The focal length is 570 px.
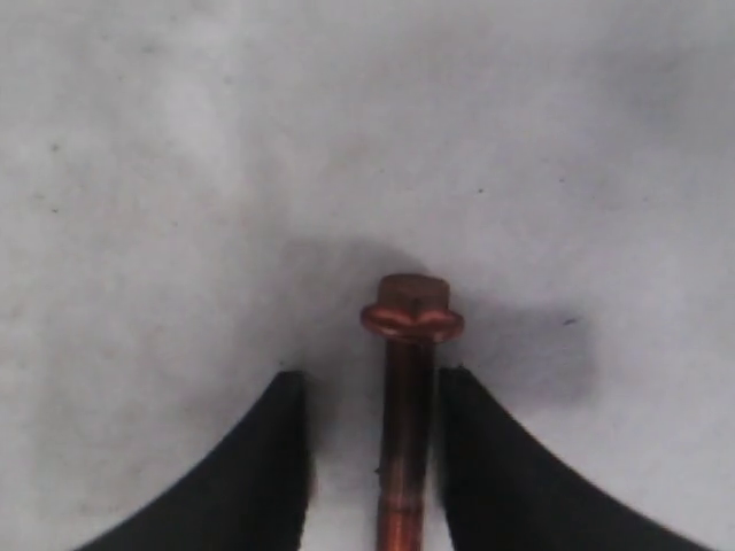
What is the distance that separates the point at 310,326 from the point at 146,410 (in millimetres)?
39

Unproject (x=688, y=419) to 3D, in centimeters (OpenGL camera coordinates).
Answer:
(7.5, -3.9, -13.3)

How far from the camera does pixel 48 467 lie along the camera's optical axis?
0.398 ft

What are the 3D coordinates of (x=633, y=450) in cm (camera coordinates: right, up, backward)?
(6.2, -4.7, -13.4)

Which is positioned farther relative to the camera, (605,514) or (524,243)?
(524,243)

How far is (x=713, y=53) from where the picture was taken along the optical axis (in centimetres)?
12.1

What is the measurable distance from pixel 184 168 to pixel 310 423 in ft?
0.197

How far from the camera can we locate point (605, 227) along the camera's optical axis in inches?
4.90

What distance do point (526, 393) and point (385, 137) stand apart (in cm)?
6.5

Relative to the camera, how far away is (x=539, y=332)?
0.416 feet

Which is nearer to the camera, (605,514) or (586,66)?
(605,514)

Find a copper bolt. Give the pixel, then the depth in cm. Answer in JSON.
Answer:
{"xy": [408, 366], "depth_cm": 11.0}

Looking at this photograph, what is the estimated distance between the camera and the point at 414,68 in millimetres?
116

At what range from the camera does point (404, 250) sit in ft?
0.397

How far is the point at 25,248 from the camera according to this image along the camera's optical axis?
11.4cm

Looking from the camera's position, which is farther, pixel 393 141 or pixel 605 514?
pixel 393 141

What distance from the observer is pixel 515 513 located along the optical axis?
0.068 m

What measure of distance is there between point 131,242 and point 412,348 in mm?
61
